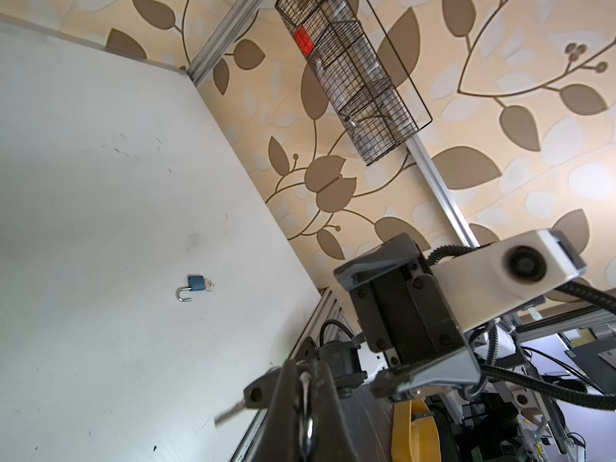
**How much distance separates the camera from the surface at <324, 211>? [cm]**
roughly 76.4 centimeters

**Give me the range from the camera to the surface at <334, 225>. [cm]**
roughly 76.4 centimeters

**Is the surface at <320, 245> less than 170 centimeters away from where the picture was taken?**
yes

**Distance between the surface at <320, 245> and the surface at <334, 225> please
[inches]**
roughly 3.0 inches

